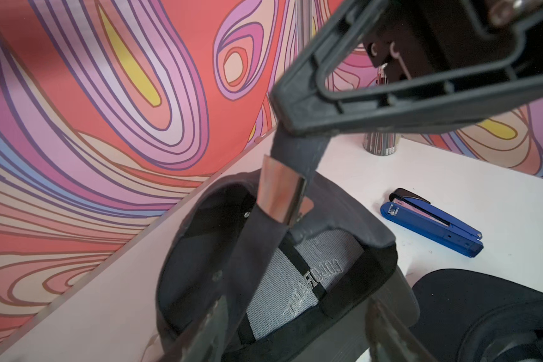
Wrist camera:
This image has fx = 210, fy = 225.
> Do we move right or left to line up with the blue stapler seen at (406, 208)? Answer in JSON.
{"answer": "right"}
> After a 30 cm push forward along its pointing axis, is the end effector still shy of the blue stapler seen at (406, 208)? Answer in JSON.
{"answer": false}
